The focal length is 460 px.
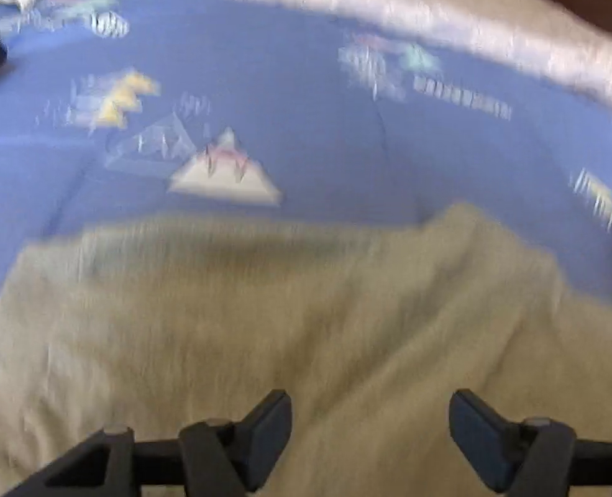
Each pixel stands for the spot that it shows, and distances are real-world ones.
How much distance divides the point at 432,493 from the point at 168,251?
0.562ft

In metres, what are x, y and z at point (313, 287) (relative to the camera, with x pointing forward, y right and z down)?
(0.234, 0.004, 0.020)

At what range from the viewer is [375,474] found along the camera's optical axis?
0.175 m

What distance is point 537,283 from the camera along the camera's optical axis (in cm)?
26.8

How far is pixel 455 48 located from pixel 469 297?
759 mm

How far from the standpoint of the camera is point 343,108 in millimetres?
491

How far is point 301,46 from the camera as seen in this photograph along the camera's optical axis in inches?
24.82

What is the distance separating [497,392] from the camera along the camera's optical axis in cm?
21.4

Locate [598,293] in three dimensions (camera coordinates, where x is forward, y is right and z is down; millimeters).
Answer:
(336, 248, 35)

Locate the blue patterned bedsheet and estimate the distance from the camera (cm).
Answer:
[302, 71], 55.2 cm

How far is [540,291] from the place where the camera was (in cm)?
26.5

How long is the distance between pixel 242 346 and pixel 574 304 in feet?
0.718

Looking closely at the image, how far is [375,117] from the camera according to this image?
1.607 ft

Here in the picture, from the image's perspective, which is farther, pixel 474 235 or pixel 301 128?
pixel 301 128

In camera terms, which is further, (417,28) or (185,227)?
(417,28)

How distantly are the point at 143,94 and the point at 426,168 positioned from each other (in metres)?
0.290

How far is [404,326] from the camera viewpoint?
0.228 meters

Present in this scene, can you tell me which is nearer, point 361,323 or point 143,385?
point 143,385

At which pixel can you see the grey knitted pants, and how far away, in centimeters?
(253,337), 20.6 centimeters
